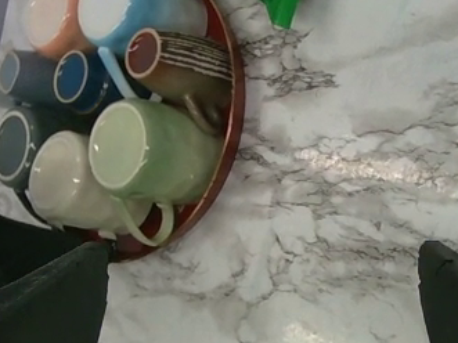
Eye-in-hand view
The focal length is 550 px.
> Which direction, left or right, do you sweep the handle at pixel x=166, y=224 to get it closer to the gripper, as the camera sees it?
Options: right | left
right
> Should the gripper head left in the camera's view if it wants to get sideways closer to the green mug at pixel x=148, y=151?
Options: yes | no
yes
